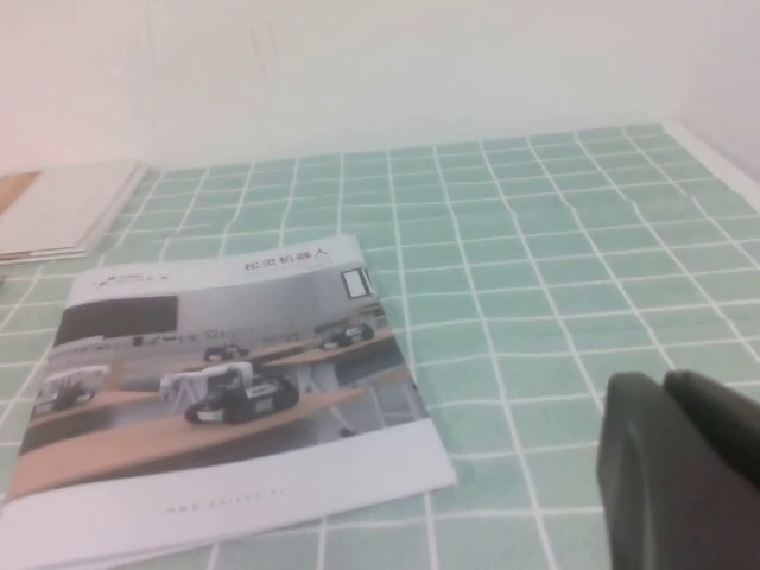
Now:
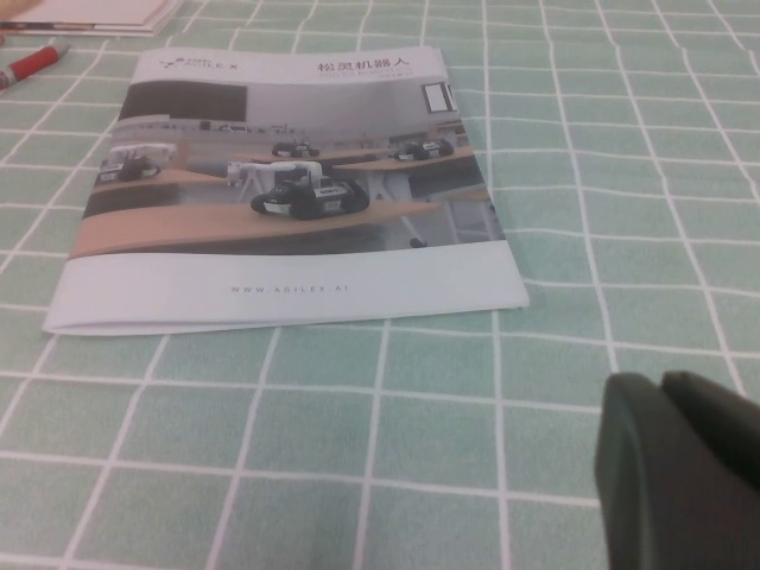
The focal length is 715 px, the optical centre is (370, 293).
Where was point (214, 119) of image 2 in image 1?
[146, 333]
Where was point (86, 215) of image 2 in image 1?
[22, 452]
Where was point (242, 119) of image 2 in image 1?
[174, 328]
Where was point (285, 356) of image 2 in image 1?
out of view
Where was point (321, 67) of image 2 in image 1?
[247, 266]
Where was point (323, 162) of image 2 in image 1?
[253, 361]
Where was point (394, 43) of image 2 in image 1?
[314, 234]
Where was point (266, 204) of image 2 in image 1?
[200, 413]
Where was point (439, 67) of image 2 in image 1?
[356, 252]
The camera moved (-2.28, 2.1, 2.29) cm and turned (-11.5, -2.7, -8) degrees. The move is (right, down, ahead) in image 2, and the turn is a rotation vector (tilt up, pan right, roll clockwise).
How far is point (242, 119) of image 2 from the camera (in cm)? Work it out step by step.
In image 1: (174, 328)
Lens distortion: small
Corrected for the turn = (174, 328) rotated by (11.5, 2.7, 8) degrees = (214, 159)
Disparity in y = 159 − 119 = 40 px
Pixels from centre = 159 − 293 = -134 px
Depth = (focal length × move down − pixels from centre × move ahead) ÷ disparity = (715 × 2.1 − (-134) × 2.29) ÷ 40 = (1501.5 − (-306.86)) ÷ 40 = 1808.36 ÷ 40 = 45.2 cm
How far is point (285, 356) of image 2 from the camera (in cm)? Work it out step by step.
In image 1: out of view, so can't triangulate
Depth ≈ 30.4 cm
